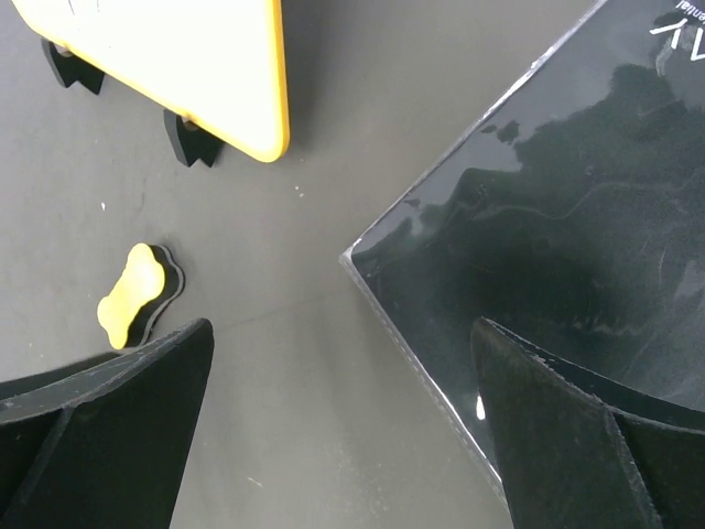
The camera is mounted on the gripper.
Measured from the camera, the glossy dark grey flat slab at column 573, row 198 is 16.4 cm away.
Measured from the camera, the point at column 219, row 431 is 25.9 cm away.
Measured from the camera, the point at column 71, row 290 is 34.3 cm away.
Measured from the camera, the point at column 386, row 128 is 20.8 cm away.
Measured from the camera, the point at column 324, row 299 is 22.3 cm away.
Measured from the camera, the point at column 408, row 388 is 20.0 cm away.
